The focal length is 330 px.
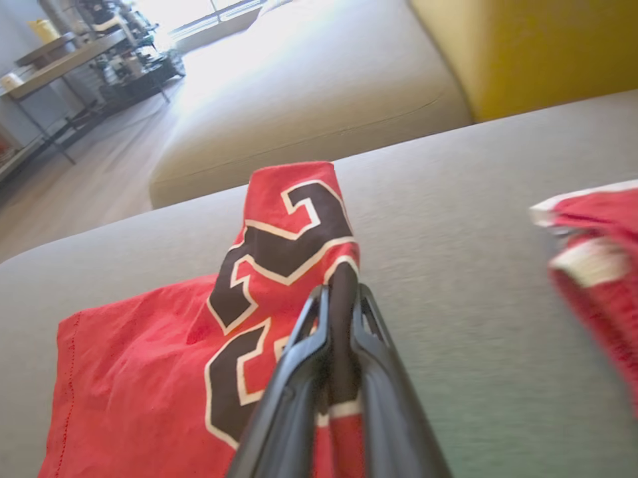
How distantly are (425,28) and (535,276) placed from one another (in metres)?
0.75

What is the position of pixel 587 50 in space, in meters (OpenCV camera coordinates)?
(0.315, -0.223, 0.374)

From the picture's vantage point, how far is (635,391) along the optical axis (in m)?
0.12

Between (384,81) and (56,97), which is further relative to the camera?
(56,97)

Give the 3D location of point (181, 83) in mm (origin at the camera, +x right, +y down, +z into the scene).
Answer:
(-1037, -1172, 2599)

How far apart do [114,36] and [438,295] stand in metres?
2.72

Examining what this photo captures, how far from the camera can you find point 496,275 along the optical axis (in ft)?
0.63

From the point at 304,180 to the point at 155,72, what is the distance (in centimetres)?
301.3

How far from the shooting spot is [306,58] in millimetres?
728

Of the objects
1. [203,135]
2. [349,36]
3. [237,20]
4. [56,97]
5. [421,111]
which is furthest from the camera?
[237,20]

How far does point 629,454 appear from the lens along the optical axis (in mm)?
116

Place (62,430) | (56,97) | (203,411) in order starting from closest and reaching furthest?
(203,411) < (62,430) < (56,97)

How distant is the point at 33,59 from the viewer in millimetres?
2311

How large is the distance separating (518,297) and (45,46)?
321.6cm

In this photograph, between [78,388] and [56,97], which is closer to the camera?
[78,388]

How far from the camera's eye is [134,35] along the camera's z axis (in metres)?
2.50

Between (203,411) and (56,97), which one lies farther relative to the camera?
(56,97)

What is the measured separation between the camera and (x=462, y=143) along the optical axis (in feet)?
1.01

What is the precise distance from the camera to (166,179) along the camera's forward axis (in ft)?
2.01

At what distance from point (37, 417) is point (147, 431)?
7.33 inches

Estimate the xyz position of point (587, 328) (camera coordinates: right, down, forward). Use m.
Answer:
(0.136, 0.045, 0.153)

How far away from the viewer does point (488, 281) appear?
7.46 inches

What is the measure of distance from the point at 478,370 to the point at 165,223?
1.166ft
